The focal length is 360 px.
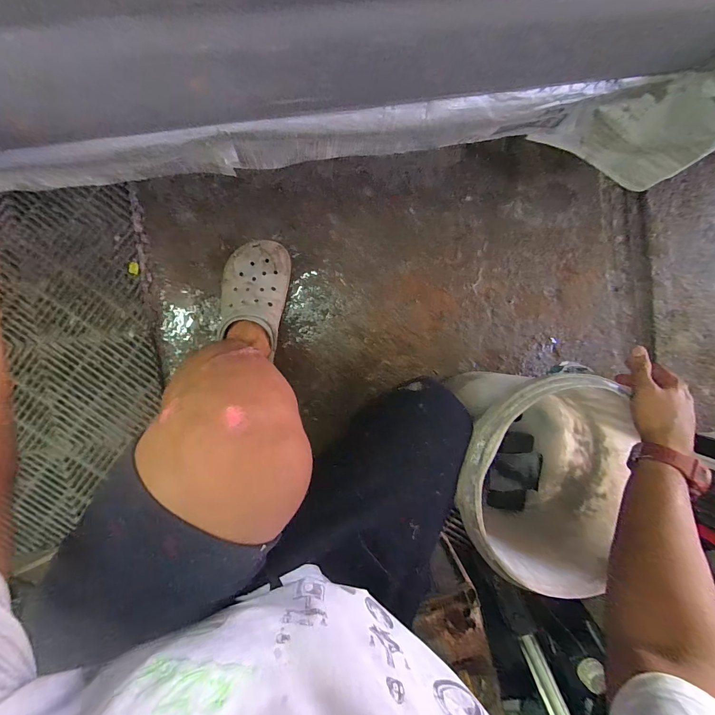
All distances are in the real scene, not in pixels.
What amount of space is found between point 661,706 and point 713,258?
0.772 meters

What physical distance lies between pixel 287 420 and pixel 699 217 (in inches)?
37.99

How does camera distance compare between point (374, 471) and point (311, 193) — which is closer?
point (374, 471)

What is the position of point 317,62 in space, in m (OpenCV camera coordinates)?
(-0.039, -0.284, 0.349)

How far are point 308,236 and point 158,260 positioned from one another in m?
0.287

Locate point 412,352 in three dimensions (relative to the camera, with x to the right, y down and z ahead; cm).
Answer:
(11.3, -1.0, 74.8)

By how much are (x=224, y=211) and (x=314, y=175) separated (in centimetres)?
18.8

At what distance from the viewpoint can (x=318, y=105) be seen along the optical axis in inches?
16.15

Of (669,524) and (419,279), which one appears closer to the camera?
(669,524)

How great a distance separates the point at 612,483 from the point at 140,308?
856 millimetres

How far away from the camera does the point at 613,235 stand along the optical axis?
0.731 m

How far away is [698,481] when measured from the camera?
399mm

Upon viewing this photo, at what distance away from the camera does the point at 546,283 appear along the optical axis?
0.752 metres

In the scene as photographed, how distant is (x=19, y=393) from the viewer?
2.216 ft

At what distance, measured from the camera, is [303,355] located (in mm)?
735

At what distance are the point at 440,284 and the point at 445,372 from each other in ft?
0.604

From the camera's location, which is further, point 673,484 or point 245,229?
point 245,229

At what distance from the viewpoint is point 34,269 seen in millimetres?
660

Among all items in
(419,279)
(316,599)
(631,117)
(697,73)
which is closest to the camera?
(316,599)

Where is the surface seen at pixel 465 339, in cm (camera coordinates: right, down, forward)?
(22.6, -3.7, 76.0)

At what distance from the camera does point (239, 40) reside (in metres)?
0.308

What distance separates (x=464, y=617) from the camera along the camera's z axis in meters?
0.540

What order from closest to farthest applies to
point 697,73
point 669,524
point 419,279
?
point 669,524 < point 697,73 < point 419,279
